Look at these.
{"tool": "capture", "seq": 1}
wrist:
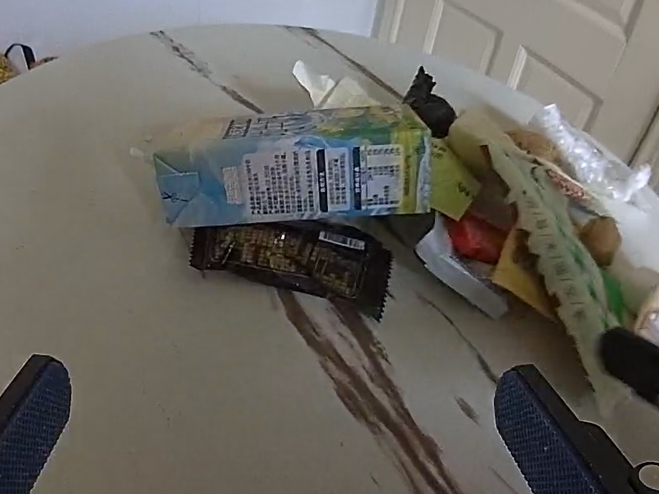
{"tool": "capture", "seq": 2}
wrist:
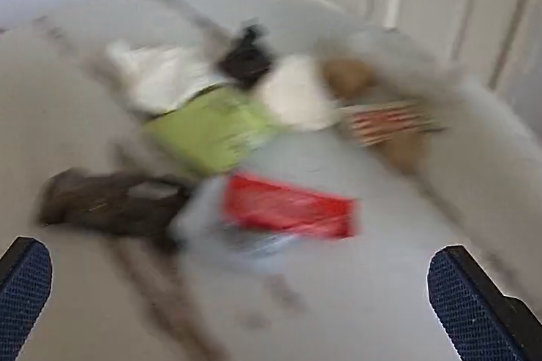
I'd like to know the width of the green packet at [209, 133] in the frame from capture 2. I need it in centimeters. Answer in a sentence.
From the image, the width of the green packet at [209, 133] in the frame from capture 2 is estimated at 6.8 cm.

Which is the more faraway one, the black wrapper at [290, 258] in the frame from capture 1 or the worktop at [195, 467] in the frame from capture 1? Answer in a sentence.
Comparing how far the black wrapper at [290, 258] in the frame from capture 1 and the worktop at [195, 467] in the frame from capture 1 are from the camera, the farther is the black wrapper.

